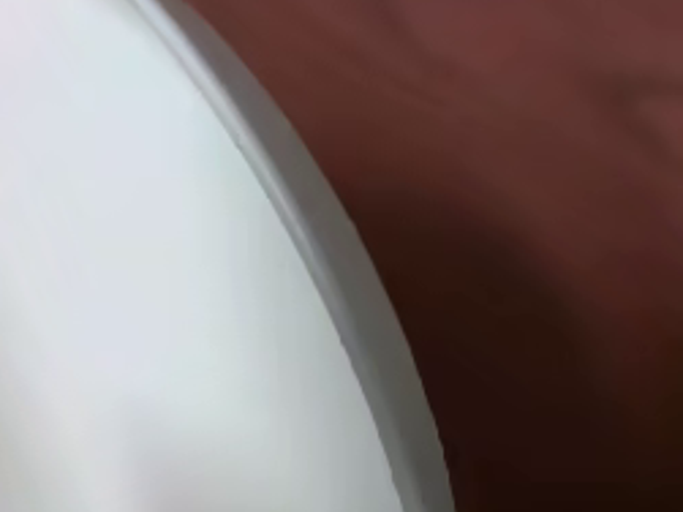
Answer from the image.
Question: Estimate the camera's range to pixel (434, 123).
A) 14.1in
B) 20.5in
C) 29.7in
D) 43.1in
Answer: A

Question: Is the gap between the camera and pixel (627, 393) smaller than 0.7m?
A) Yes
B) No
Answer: A

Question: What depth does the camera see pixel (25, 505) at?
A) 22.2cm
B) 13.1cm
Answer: B

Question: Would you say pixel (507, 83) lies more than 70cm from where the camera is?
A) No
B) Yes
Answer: A

